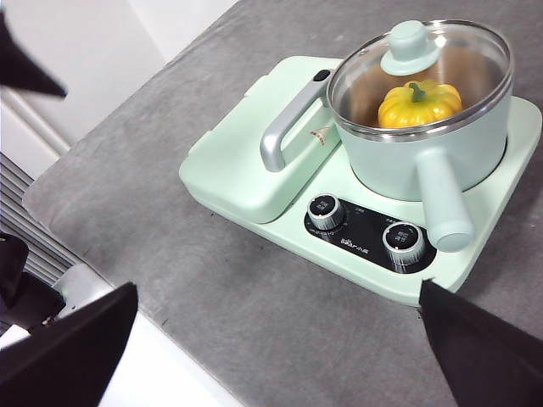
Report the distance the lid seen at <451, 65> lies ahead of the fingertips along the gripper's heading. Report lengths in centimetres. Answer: 29.0 cm.
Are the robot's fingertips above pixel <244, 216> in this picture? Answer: No.
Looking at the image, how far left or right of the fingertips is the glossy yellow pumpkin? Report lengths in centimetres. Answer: 13.5 cm right.
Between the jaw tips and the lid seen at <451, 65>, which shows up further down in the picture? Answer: The jaw tips.
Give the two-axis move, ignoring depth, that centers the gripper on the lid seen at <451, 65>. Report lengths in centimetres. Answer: 16.7 cm right, then 6.1 cm up.
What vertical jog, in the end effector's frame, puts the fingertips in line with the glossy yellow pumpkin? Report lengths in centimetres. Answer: 2.7 cm up.
